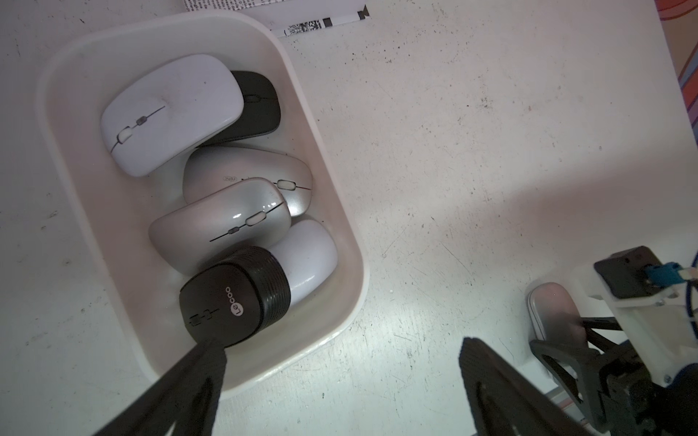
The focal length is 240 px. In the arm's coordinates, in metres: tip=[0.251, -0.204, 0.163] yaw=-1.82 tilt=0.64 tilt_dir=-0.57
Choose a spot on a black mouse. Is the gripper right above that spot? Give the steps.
Black mouse: pixel (258, 121)
Spot straight below the gripper: (315, 290)
Error right in the picture ≈ -0.057 m
Error up in the picture ≈ 0.146 m
Picture right, in the arm's axes = (cos(yaw), sin(yaw)) = (cos(-1.82), sin(-1.82)) = (-0.247, -0.969)
Picture up, in the arm's axes = (-sin(yaw), cos(yaw)) = (0.969, -0.247)
Move = error right · picture right + error up · picture up = -0.057 · (-0.247, -0.969) + 0.146 · (0.969, -0.247) = (0.156, 0.019) m
New position = tip + move = (0.251, -0.204) + (0.156, 0.019) = (0.407, -0.185) m
Distance to move = √(0.156² + 0.019²) = 0.157 m
Lined up (within 0.02 m)? 0.157 ≥ 0.02, so no
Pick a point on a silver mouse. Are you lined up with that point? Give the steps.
Silver mouse: pixel (243, 215)
Spot straight below the gripper: (315, 290)
Error right in the picture ≈ -0.063 m
Error up in the picture ≈ 0.064 m
Picture right, in the arm's axes = (cos(yaw), sin(yaw)) = (cos(-1.82), sin(-1.82)) = (-0.247, -0.969)
Picture up, in the arm's axes = (-sin(yaw), cos(yaw)) = (0.969, -0.247)
Move = error right · picture right + error up · picture up = -0.063 · (-0.247, -0.969) + 0.064 · (0.969, -0.247) = (0.078, 0.045) m
New position = tip + move = (0.251, -0.204) + (0.078, 0.045) = (0.329, -0.159) m
Distance to move = √(0.078² + 0.045²) = 0.090 m
Lined up (within 0.02 m)? 0.090 ≥ 0.02, so no
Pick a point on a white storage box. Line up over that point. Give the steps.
White storage box: pixel (103, 212)
Spot straight below the gripper: (315, 290)
Error right in the picture ≈ -0.155 m
Error up in the picture ≈ 0.063 m
Picture right, in the arm's axes = (cos(yaw), sin(yaw)) = (cos(-1.82), sin(-1.82)) = (-0.247, -0.969)
Picture up, in the arm's axes = (-sin(yaw), cos(yaw)) = (0.969, -0.247)
Move = error right · picture right + error up · picture up = -0.155 · (-0.247, -0.969) + 0.063 · (0.969, -0.247) = (0.099, 0.135) m
New position = tip + move = (0.251, -0.204) + (0.099, 0.135) = (0.350, -0.069) m
Distance to move = √(0.099² + 0.135²) = 0.167 m
Lined up before moving (within 0.02 m)? 0.167 ≥ 0.02, so no
